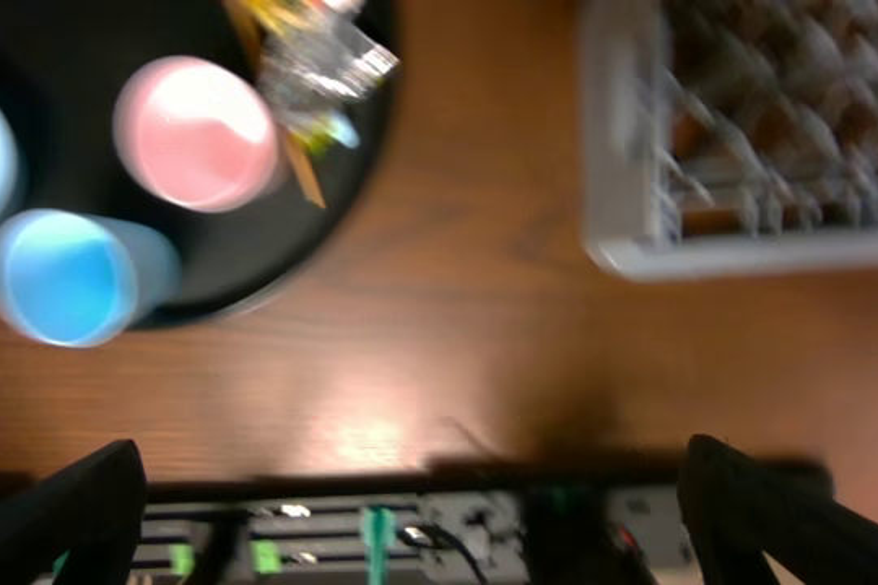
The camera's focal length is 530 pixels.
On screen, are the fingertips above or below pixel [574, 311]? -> Below
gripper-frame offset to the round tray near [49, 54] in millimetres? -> Left 248 millimetres, up 70 millimetres, forward 315 millimetres
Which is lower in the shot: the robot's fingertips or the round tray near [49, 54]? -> The robot's fingertips
